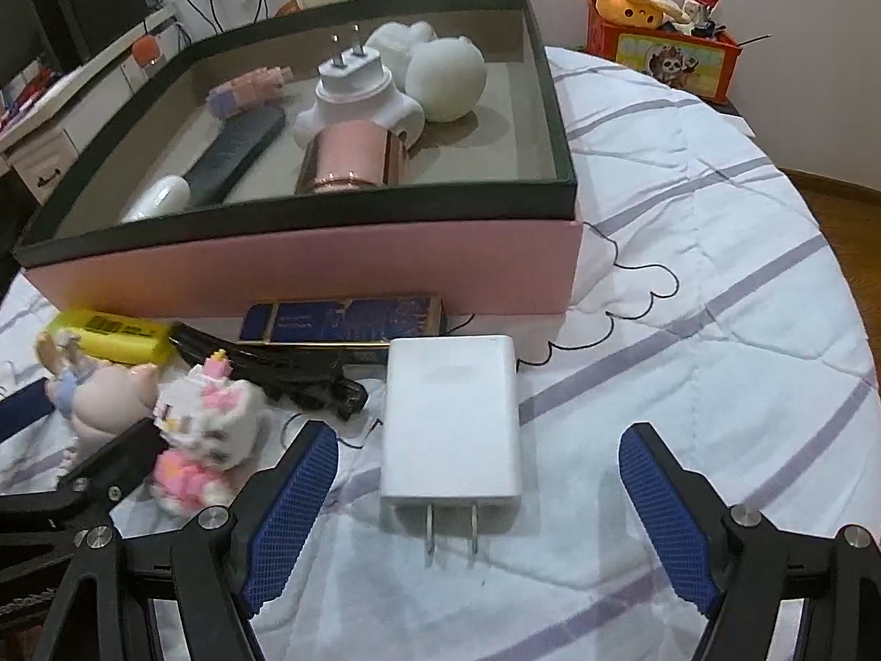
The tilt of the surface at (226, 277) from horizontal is 87°.
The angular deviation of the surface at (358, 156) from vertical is 72°.
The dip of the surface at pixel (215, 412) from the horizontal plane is 7°.
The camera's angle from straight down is 33°.
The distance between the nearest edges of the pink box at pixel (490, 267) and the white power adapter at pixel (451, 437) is 0.8 inches.
